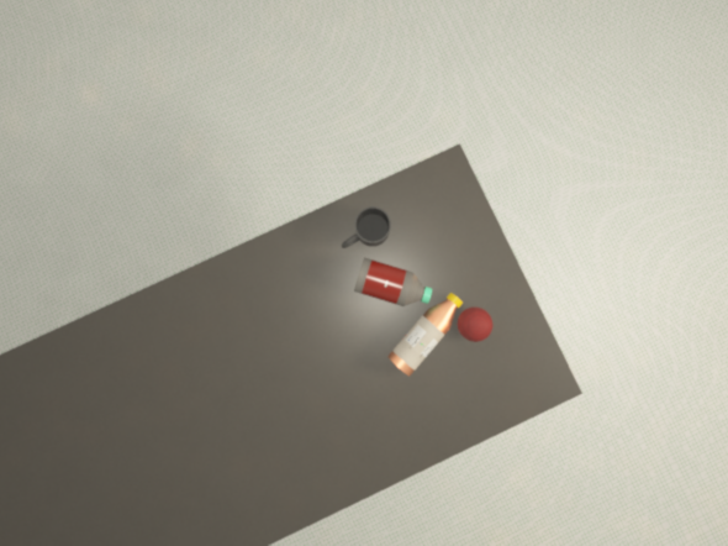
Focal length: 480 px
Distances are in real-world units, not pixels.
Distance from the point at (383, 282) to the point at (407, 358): 14.8 centimeters
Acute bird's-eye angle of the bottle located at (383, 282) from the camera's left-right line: 17°
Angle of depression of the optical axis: 88°
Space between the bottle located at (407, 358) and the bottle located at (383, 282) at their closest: 1.0 centimeters
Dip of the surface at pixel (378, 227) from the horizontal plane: 1°
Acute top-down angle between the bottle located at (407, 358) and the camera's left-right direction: 49°
